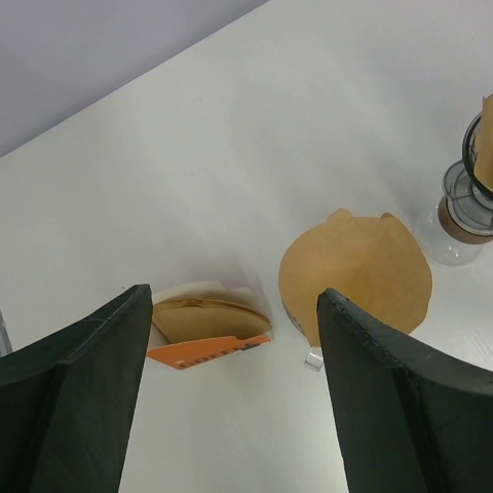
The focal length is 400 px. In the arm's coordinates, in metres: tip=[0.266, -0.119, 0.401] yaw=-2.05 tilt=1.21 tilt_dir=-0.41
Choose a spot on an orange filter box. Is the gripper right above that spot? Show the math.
Orange filter box: at (209, 352)
Going straight down, the gripper lands at: (291, 361)
Gap right in the image ≈ -0.094 m
Gap up in the image ≈ 0.007 m
Image right, in the arm's axes = (cos(yaw), sin(yaw)) = (cos(-2.05), sin(-2.05)) = (-0.461, -0.887)
Image up, in the arm's axes = (-sin(yaw), cos(yaw)) = (0.887, -0.461)
Move = gap right * image right + gap up * image up = -0.094 * (-0.461, -0.887) + 0.007 * (0.887, -0.461) = (0.050, 0.080) m
Target = tip + move = (0.266, -0.119) + (0.050, 0.080) = (0.316, -0.039) m
Distance to move = sqrt(0.050^2 + 0.080^2) = 0.094 m
Lined up (within 0.02 m)? 0.094 >= 0.02, so no
